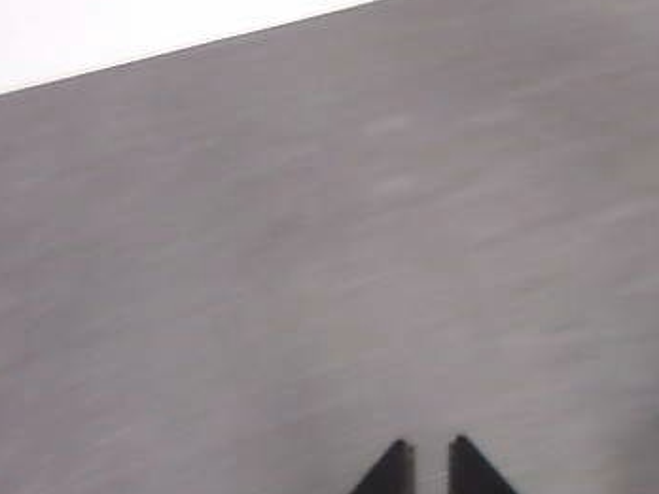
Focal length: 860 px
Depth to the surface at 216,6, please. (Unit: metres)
Roughly 0.738 m.

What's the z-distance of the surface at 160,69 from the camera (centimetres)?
Approximately 74.3 cm.

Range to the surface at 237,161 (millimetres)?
Maybe 612 mm.

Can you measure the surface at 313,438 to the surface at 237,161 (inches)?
That's roughly 10.1 in.

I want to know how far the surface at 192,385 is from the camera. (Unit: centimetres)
Somewhere near 45.6 cm.

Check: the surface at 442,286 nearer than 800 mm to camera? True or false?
true

